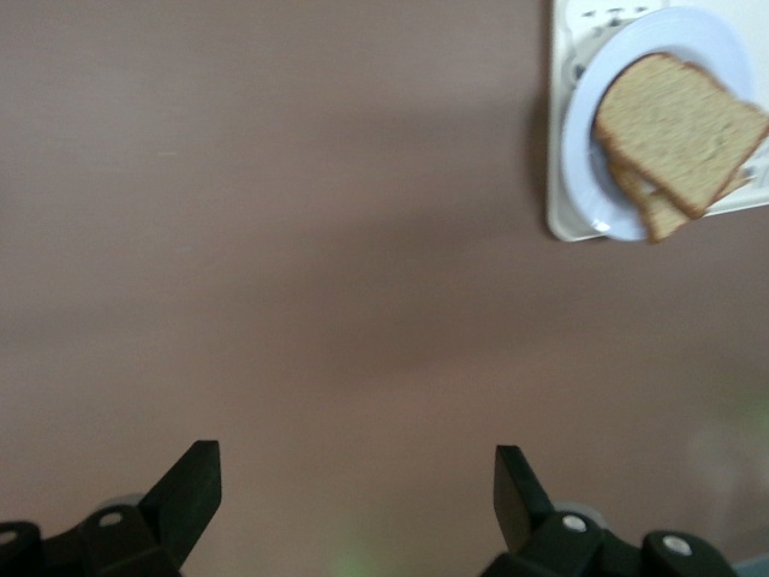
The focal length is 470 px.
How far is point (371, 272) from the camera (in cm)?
48.4
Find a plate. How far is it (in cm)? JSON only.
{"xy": [687, 33], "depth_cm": 45.7}
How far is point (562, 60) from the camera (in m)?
0.46
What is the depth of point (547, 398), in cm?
60.1
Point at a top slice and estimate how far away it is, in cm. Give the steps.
Position in the image: (668, 120)
Edge pixels: (616, 78), (735, 171)
Apparent span = √((735 − 616)² + (171 − 78)²) = 151 px
Physical span ≈ 14.7 cm
Depth = focal length × physical span ÷ apparent span = 470 × 14.7 ÷ 151 = 45.8 cm
